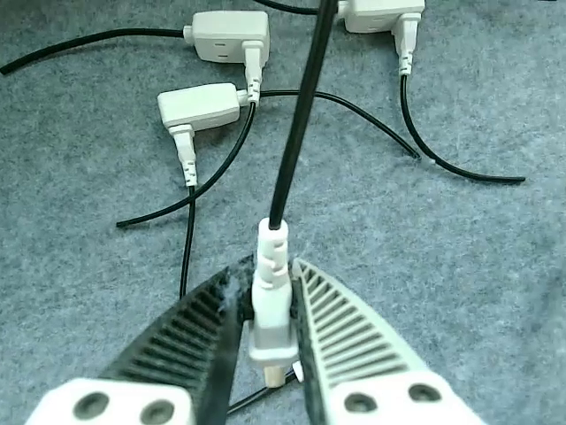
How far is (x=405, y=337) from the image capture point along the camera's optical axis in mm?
262

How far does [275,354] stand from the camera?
0.12 meters

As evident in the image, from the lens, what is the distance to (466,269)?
26.9cm

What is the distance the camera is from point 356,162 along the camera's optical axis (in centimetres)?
27.7

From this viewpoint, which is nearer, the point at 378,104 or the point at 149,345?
the point at 149,345

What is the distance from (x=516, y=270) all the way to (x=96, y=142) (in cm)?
29.7

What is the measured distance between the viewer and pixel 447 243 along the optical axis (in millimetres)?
271

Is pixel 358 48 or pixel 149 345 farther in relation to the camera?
pixel 358 48

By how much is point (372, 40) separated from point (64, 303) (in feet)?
0.91

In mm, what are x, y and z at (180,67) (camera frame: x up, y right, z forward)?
(102, -72, 281)

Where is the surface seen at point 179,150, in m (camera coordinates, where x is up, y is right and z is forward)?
(0.039, -0.066, 0.253)

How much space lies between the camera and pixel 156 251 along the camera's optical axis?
26.3cm

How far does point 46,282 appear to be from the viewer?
25.8cm

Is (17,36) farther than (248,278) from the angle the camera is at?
Yes

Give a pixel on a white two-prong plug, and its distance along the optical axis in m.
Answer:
[271,311], 0.114 m

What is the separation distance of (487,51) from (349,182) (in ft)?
0.47

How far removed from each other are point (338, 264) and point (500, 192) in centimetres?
12.4

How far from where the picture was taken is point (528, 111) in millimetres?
289
